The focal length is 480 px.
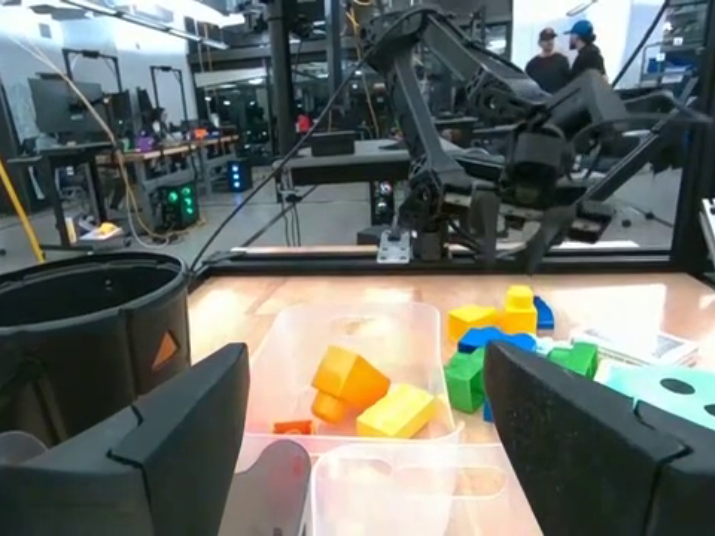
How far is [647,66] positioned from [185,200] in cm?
414.5

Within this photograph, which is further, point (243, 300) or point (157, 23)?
point (157, 23)

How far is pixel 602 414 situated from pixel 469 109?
605 mm

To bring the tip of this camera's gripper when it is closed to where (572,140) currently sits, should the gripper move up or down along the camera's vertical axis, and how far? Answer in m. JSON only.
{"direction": "up", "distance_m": 0.157}

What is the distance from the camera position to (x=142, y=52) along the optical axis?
4813 millimetres

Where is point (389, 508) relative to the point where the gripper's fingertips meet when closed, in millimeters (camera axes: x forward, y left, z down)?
(150, -15, 110)

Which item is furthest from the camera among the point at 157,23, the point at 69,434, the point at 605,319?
the point at 157,23

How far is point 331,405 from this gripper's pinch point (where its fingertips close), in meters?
0.302

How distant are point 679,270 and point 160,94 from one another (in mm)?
5176

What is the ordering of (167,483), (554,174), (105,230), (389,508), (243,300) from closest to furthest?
1. (167,483)
2. (389,508)
3. (554,174)
4. (243,300)
5. (105,230)

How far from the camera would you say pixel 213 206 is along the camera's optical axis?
4.912m

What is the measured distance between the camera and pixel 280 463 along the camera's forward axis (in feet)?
0.842

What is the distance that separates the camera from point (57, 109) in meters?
3.619

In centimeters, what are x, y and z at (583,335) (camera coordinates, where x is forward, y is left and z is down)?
(52.5, -23.6, 7.2)

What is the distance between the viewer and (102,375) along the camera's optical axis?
1.004ft

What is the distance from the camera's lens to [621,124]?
518 millimetres

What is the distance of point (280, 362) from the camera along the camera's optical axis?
48.2cm

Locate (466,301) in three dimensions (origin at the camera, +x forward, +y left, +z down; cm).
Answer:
(65.7, -14.4, 4.5)

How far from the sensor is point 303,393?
0.458 m

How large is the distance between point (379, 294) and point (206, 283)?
11.31 inches

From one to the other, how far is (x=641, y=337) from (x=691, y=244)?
29.9 centimetres

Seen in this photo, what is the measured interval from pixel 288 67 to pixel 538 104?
0.770m

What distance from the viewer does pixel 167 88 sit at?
16.141 ft

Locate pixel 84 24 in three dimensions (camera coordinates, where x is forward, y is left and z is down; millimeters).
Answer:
(4556, 2706, -2411)

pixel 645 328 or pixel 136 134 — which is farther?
pixel 136 134

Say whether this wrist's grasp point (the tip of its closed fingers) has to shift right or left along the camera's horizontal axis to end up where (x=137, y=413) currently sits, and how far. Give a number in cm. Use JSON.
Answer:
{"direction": "left", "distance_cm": 3.4}

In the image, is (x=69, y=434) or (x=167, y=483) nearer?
(x=167, y=483)
